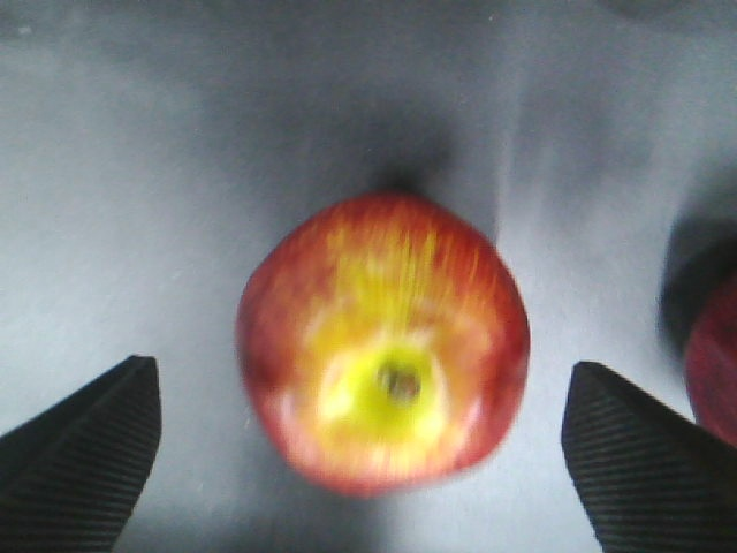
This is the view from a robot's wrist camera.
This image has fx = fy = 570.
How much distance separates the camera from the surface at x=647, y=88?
18.2 cm from the camera.
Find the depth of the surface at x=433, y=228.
Somewhere near 13.5 cm.
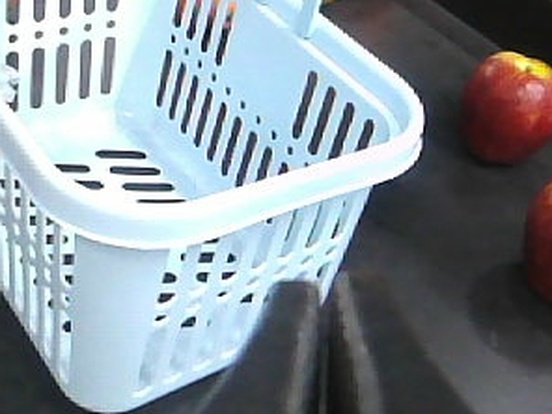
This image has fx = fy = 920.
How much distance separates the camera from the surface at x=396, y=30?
85.9 cm from the camera.
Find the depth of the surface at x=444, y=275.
Somewhere near 60.3 cm.
